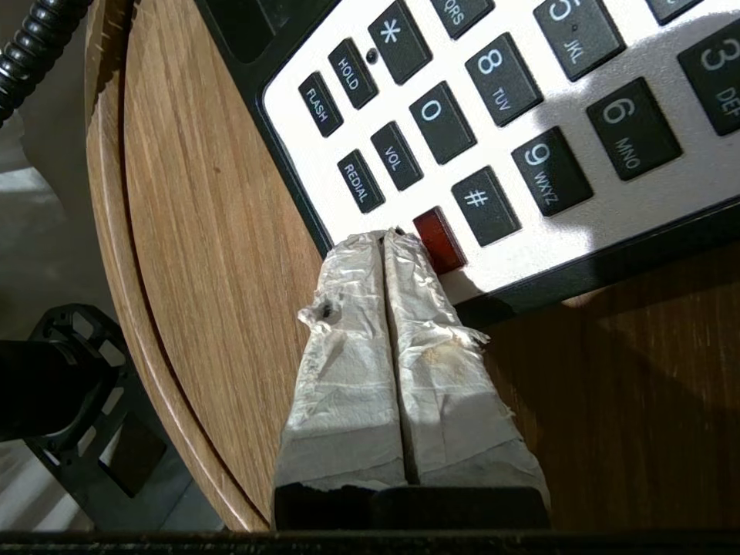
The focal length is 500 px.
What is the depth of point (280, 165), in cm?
14.0
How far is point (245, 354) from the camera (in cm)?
21.4
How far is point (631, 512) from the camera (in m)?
0.141
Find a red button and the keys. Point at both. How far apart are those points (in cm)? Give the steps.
Red button: pixel (438, 237), depth ≈ 11.4 cm
Keys: pixel (496, 99), depth ≈ 9.6 cm
Offset in the image plane ≈ 2.6 cm
Depth offset = 11.4 - 9.6 = 1.8 cm
Distance = √(offset in the image plane² + depth offset²) = √(2.6² + 1.8²) = 3.2 cm
